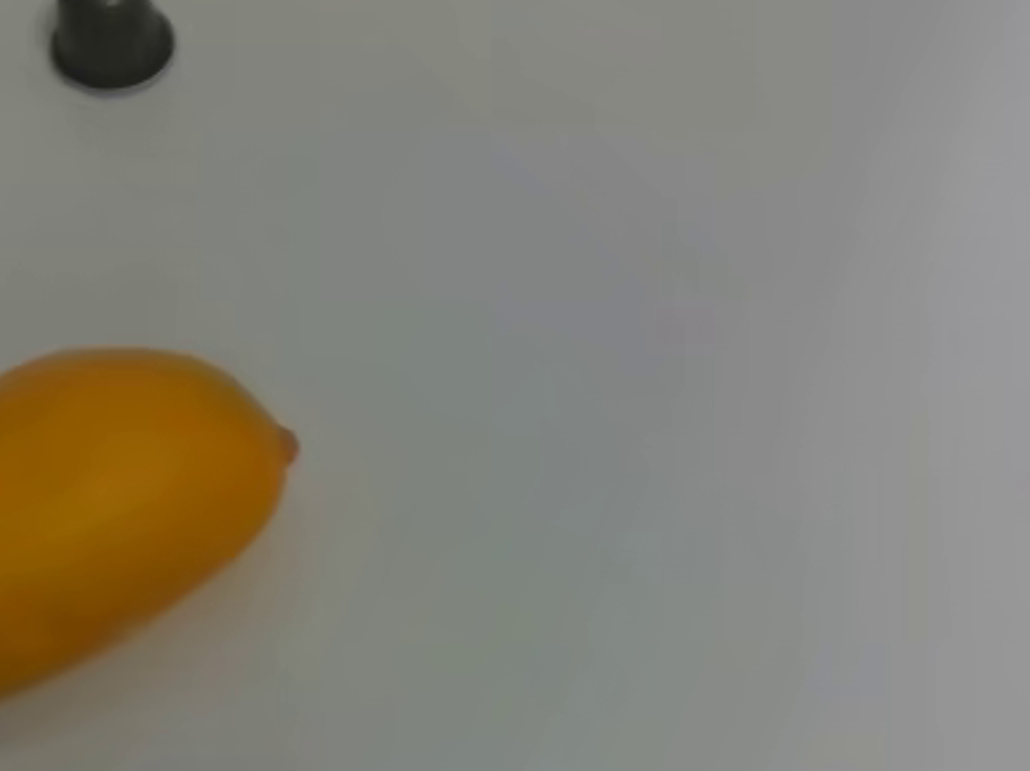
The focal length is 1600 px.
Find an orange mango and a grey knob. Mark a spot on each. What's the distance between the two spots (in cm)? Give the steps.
Orange mango: at (22, 521), depth ~ 34.0 cm
Grey knob: at (110, 25), depth ~ 44.5 cm
Gap in the image plane ~ 14.2 cm
Depth gap = 44.5 - 34.0 = 10.5 cm
Distance = sqrt(gap in the image plane**2 + depth gap**2) = sqrt(14.2**2 + 10.5**2) = 17.7 cm
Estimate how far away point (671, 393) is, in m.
0.411
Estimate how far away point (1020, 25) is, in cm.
46.7
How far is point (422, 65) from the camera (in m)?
0.466
